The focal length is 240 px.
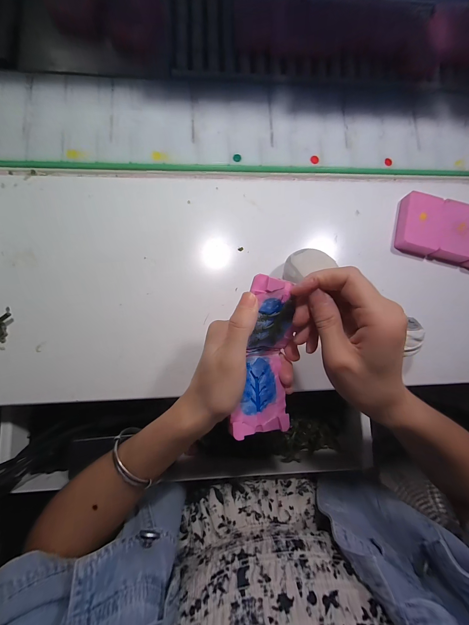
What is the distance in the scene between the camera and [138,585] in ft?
0.538

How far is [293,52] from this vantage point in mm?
319

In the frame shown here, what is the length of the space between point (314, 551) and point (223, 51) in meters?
0.550

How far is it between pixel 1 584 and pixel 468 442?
0.389 m

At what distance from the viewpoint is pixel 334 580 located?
170 millimetres

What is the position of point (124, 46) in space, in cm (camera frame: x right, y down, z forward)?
(-13.9, -33.4, 30.4)

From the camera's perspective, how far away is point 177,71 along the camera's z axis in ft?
1.009

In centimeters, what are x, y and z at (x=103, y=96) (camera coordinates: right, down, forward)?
(-15.6, -25.7, 28.7)

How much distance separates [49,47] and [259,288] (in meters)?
0.405

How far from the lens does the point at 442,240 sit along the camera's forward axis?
28.7 cm

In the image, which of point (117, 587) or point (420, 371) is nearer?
point (117, 587)

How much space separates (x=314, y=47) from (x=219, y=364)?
0.424 meters

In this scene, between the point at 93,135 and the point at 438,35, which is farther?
the point at 438,35

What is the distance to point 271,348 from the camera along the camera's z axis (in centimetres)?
22.3

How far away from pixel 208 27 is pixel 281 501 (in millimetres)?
613

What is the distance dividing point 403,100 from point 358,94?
61 millimetres

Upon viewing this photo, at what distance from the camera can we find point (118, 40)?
0.304 metres

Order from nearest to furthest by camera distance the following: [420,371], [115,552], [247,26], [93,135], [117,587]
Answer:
[117,587] < [115,552] < [93,135] < [247,26] < [420,371]

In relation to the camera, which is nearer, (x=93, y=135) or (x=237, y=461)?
(x=93, y=135)

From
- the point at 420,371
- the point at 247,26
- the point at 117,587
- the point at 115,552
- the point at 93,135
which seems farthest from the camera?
the point at 420,371

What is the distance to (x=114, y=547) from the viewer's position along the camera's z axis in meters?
0.189

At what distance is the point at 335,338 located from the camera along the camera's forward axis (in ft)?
0.545

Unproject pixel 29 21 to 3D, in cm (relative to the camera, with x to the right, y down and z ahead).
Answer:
(-25.1, -35.5, 29.5)
